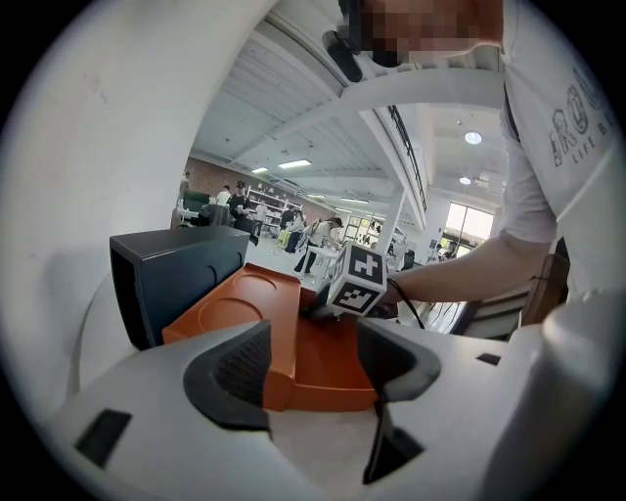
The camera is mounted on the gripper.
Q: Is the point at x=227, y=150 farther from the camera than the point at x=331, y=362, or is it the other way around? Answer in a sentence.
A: Out of the point at x=227, y=150 and the point at x=331, y=362, the one further from the camera is the point at x=227, y=150.
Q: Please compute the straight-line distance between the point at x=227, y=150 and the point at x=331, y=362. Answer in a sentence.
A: Between the point at x=227, y=150 and the point at x=331, y=362, the distance is 5.28 m.
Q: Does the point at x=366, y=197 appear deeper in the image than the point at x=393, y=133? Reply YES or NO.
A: YES.
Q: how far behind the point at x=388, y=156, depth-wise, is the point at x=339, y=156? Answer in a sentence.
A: From the camera, the point at x=339, y=156 is more distant than the point at x=388, y=156 by 0.91 m.
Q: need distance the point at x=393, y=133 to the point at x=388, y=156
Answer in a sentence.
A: The segment joining the point at x=393, y=133 and the point at x=388, y=156 has a length of 0.36 m.
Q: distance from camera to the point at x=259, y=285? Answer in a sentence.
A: The distance between the lens and the point at x=259, y=285 is 0.28 m.
